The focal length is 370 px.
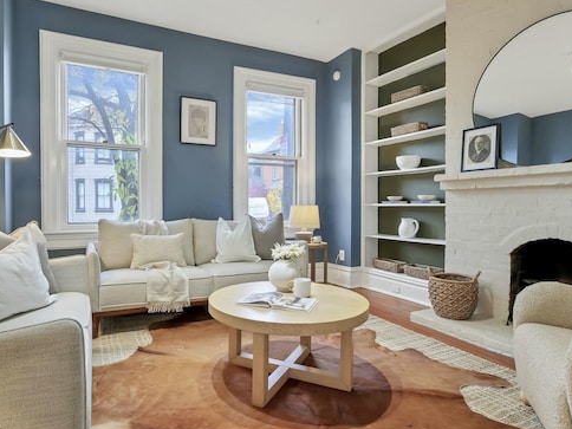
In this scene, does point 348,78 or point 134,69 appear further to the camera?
point 348,78

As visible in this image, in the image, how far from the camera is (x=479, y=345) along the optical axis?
8.89 feet

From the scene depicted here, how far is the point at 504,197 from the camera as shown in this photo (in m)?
3.01

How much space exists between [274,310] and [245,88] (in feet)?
10.1

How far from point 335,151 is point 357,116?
0.50 metres

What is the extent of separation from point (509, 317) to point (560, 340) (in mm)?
1468

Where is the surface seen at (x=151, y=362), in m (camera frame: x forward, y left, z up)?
(2.28, 0.84, -0.92)

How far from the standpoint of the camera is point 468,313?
3036mm

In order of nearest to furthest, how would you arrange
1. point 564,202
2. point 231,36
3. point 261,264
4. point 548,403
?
point 548,403
point 564,202
point 261,264
point 231,36

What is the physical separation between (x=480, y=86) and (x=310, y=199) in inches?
87.8

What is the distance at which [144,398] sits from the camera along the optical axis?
185 centimetres

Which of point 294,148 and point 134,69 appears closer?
point 134,69

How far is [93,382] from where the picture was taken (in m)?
1.99

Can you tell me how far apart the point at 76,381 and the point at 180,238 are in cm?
236

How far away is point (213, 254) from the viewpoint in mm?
3568

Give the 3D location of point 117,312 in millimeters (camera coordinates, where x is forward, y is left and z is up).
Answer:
(2711, 1262, -733)

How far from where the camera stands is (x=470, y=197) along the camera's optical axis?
10.6 ft

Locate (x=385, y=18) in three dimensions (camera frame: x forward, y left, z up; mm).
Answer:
(3719, -971, 1926)

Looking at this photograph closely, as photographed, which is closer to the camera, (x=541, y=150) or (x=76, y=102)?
(x=541, y=150)

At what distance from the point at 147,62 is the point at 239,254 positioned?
218 cm

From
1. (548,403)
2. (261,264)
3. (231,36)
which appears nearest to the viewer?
(548,403)

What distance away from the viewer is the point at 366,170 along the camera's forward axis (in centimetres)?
444

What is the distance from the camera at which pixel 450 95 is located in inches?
134
